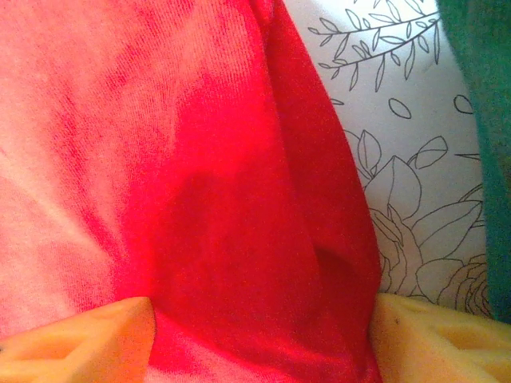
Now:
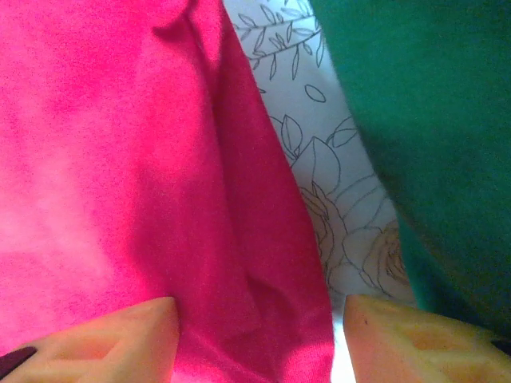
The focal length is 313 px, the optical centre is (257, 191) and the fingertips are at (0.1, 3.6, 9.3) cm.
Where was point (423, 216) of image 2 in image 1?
out of view
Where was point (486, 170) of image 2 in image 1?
out of view
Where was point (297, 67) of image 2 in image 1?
[382, 78]
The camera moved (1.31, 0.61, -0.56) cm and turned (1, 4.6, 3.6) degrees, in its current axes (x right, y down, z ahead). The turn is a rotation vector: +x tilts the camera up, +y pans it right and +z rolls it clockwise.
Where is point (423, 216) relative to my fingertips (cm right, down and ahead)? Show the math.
Same point in image 1: out of view, so can't triangulate
Depth ≈ 8.6 cm
Right of the camera = (x − centre x) × depth / focal length = (423 − 257) × 8.6 / 313 = 4.6 cm
Down from the camera = (y − centre y) × depth / focal length = (216 − 191) × 8.6 / 313 = 0.7 cm
Offset = (right, down, depth) − fingertips = (4.6, 0.7, 8.6) − (0.1, 3.6, 9.3) = (4.5, -2.9, -0.7) cm
Between the fingers? no
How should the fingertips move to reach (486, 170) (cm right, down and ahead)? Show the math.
Same point in image 1: out of view, so can't triangulate
Depth ≈ 7.6 cm
Right of the camera = (x − centre x) × depth / focal length = (486 − 257) × 7.6 / 313 = 5.6 cm
Down from the camera = (y − centre y) × depth / focal length = (170 − 191) × 7.6 / 313 = -0.5 cm
Offset = (right, down, depth) − fingertips = (5.6, -0.5, 7.6) − (0.1, 3.6, 9.3) = (5.5, -4.1, -1.7) cm
Between the fingers? no
